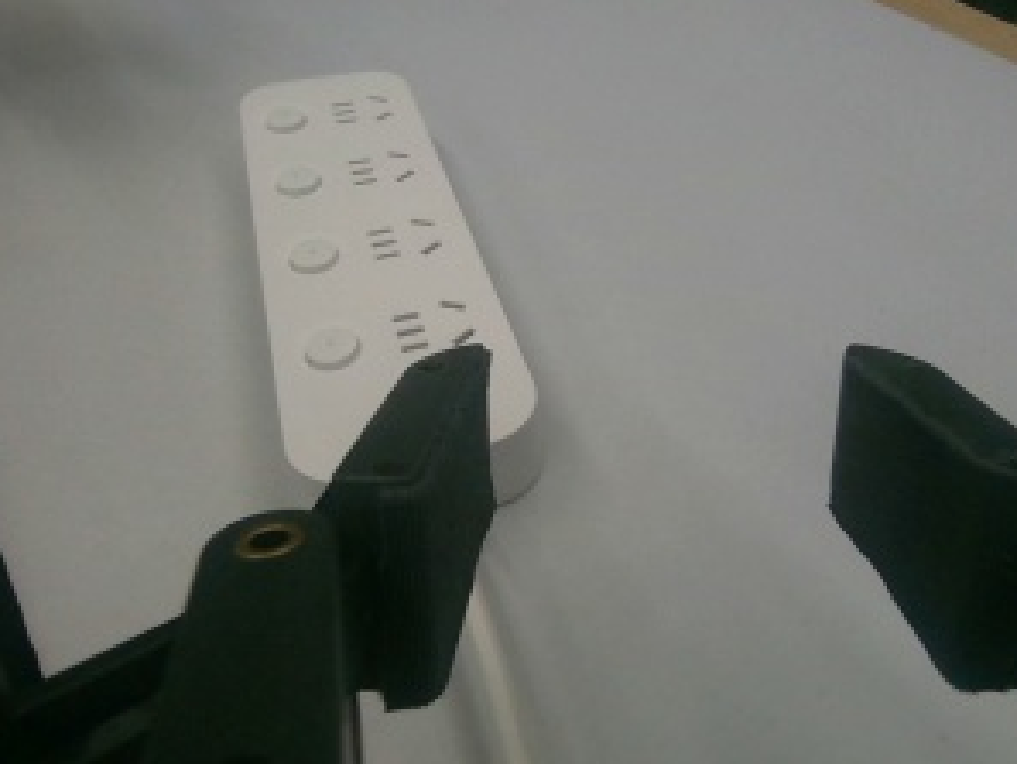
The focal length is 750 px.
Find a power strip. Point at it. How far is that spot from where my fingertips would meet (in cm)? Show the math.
Where the fingertips would meet: pixel (639, 396), depth ≈ 11.2 cm
Power strip: pixel (371, 251), depth ≈ 24.2 cm
Ahead = object depth - fingertip depth = 24.2 - 11.2 = 13.0 cm
Right of the fingertips ≈ -7.7 cm
Down from the fingertips ≈ -3.9 cm
Total distance = √(ahead² + right² + down²) = √(13.0² + (-7.7)² + (-3.9)²) = 15.6 cm
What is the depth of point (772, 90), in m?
0.392
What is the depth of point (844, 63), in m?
0.418
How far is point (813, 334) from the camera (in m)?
0.272
